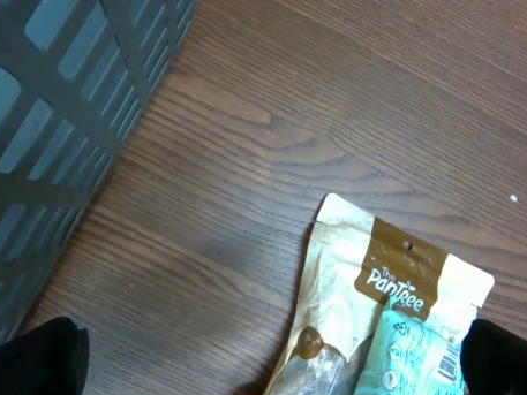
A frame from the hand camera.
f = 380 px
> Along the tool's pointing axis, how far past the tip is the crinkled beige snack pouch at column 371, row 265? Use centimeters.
16.3
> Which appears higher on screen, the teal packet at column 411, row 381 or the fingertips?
the fingertips
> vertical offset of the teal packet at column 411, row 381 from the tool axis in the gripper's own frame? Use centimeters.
down by 14.3
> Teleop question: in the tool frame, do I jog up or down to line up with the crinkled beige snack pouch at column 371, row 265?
down
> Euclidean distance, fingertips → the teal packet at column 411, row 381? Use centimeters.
20.2
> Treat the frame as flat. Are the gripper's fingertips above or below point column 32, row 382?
above
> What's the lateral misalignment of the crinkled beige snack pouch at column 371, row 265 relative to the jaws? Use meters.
right by 0.082
